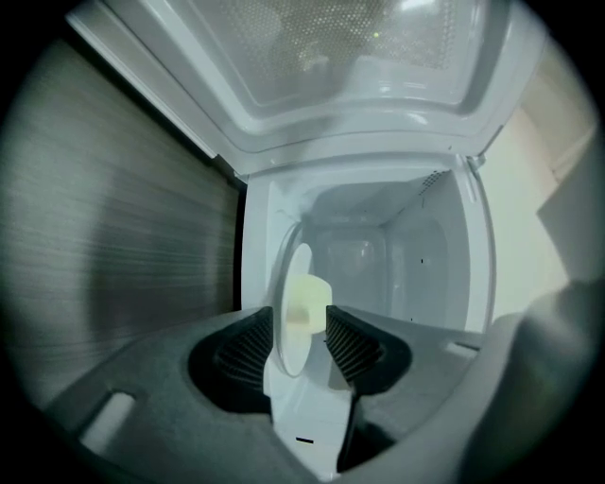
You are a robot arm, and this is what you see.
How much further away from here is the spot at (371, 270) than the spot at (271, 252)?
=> approximately 194 millimeters
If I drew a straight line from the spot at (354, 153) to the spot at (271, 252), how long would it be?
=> approximately 116 millimeters
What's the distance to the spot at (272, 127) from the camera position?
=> approximately 85 millimeters
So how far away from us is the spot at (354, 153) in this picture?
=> approximately 101 millimeters
